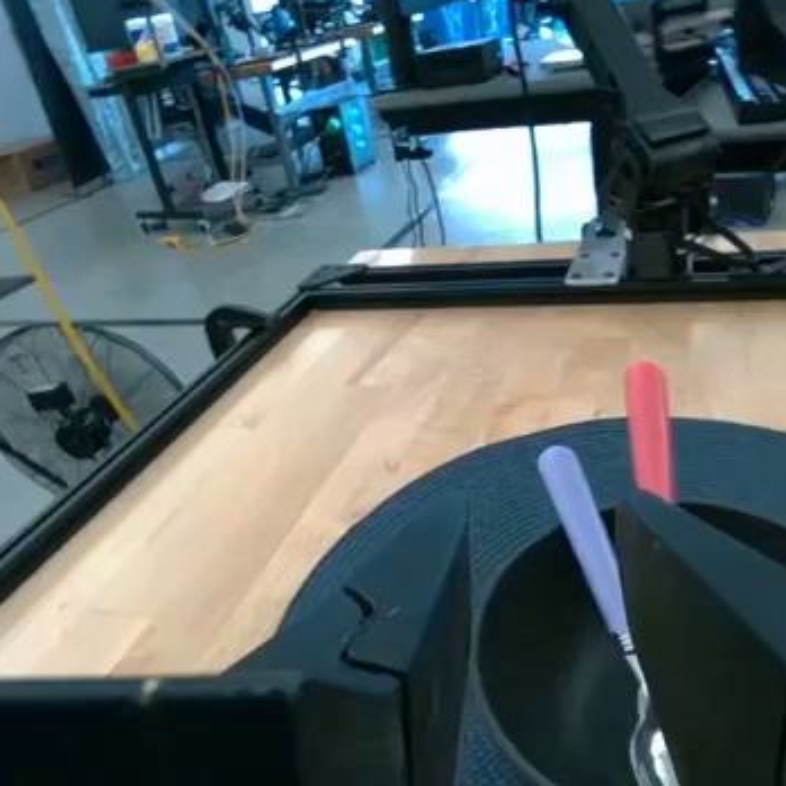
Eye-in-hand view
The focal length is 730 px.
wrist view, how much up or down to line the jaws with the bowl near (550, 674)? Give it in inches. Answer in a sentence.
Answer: In end-effector coordinates, the vertical delta from the gripper's pointing axis to the bowl near (550, 674) is 6.2 inches down.
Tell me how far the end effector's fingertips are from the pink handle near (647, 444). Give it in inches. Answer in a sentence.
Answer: The separation between the fingertips and the pink handle near (647, 444) measures 8.9 inches.
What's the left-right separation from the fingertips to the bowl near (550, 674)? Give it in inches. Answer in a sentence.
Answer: The lateral shift required before the jaws line up with the bowl near (550, 674) is 0.9 inches to the right.
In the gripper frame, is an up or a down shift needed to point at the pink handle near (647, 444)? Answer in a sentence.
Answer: To aim directly at the pink handle near (647, 444), the end effector must shift, in its own frame, down.
